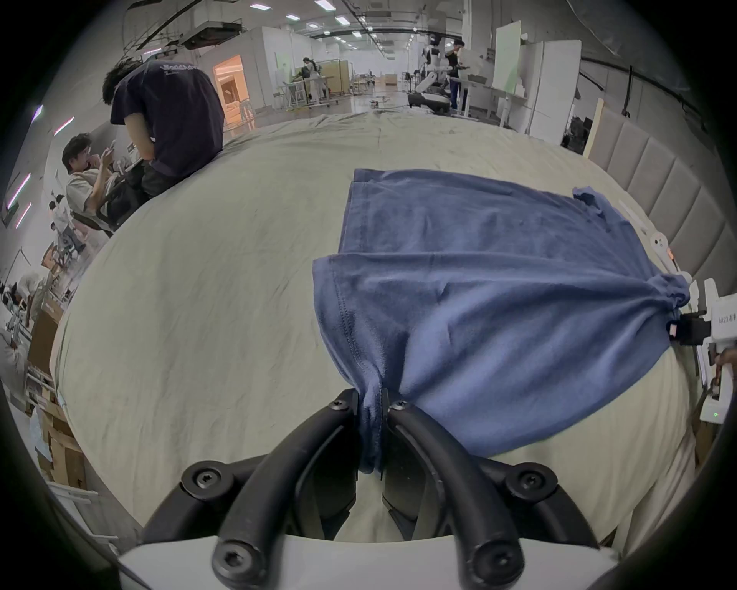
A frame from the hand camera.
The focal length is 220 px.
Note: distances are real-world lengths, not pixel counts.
The segment joining the spot at pixel <547, 331> and the spot at pixel <208, 314> has a length of 290 mm.
Between the spot at pixel <473, 289> and the spot at pixel <214, 226>, the one that comes first in depth is the spot at pixel <473, 289>.
With the spot at pixel <547, 331> set to zero depth, the spot at pixel <526, 227> sits at 84 mm.
The camera is separated from the spot at pixel <208, 314> by 166 mm.
The estimated depth of the spot at pixel <511, 192> from the camera is 265 mm.
